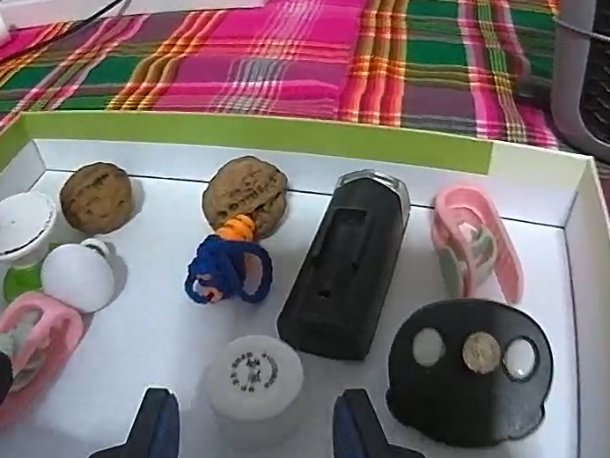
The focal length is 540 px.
Which horizontal direction in the camera image points from the white cap at [254, 383] toward the pink clip: left or right?
A: right B: left
B: left
If you reflected this image in a mirror held along its bottom edge, would the reflection show the pink clip to the left or right of the white cap at [254, 383]?
A: right B: left
B: left
Which vertical edge of the frame is not the closest one to the black disc, right or left?
A: left B: right
A: left
